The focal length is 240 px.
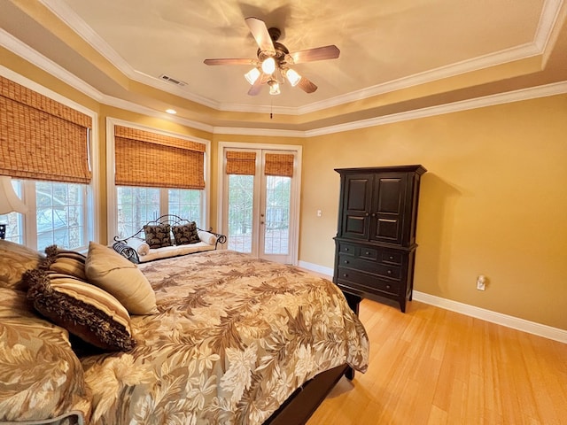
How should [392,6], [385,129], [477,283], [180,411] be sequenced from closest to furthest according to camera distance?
[180,411]
[392,6]
[477,283]
[385,129]

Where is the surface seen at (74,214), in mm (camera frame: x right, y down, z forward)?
(-2549, 27, 2986)

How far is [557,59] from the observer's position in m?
2.14

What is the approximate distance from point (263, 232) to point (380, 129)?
106 inches

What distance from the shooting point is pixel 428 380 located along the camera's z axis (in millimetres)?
1931

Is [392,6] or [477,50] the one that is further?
[477,50]

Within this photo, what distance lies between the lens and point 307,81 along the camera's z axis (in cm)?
241

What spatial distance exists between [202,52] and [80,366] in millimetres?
2847

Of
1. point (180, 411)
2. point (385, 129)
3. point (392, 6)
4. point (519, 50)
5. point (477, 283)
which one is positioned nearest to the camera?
point (180, 411)

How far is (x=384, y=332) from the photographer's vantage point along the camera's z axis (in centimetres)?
260

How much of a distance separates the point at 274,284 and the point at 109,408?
44.9 inches

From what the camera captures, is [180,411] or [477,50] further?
[477,50]

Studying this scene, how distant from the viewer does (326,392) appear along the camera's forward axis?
1697mm

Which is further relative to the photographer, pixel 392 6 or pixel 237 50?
pixel 237 50

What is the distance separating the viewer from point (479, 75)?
102 inches

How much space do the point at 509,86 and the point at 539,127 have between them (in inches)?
21.7

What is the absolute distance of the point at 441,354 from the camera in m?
2.25

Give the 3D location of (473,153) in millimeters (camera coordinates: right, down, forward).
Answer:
(2337, -724, 3006)

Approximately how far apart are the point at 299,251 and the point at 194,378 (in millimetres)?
3871

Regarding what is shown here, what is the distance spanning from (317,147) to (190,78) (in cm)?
234

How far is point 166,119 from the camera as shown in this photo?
3885 mm

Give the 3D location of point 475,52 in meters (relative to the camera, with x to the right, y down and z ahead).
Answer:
(1.91, -1.59, 2.43)

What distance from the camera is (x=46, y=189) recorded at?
2619 millimetres
